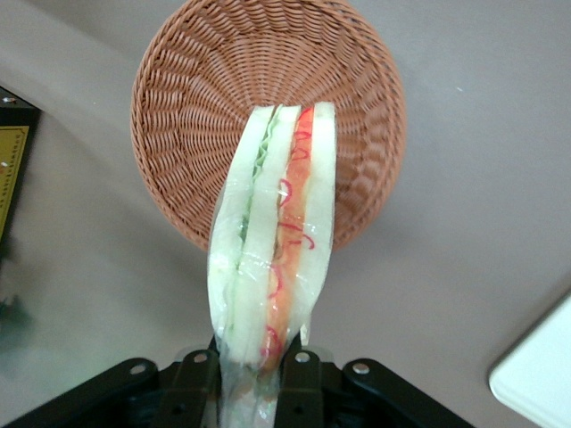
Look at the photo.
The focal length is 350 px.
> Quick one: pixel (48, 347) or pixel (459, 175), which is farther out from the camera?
pixel (48, 347)
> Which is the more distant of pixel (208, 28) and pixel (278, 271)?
pixel (208, 28)
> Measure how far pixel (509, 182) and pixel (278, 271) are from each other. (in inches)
13.9
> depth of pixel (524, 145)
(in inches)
14.5
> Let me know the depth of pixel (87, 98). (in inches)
17.2
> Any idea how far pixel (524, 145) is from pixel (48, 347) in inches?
29.1
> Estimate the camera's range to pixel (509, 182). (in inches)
15.0
